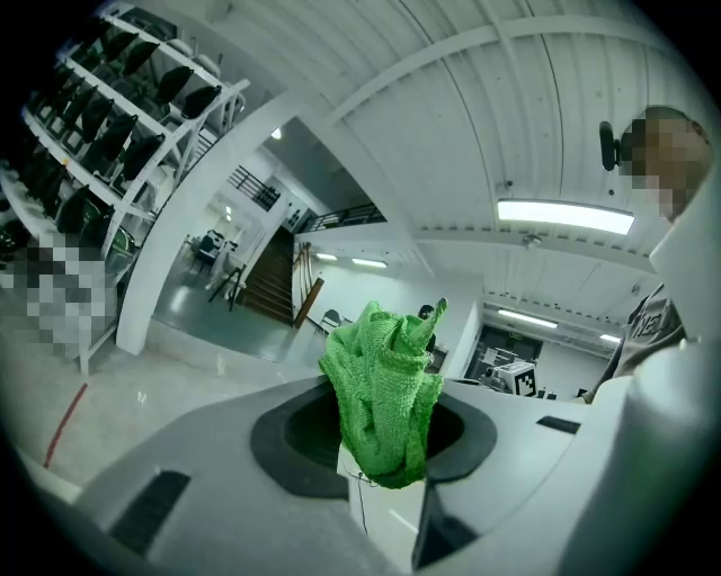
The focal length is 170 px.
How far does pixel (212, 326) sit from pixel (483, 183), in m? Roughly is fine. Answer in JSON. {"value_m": 3.4}
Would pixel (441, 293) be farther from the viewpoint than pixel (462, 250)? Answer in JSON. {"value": true}
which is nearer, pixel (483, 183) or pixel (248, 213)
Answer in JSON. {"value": "pixel (483, 183)"}
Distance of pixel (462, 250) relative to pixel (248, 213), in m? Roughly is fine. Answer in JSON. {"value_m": 7.2}
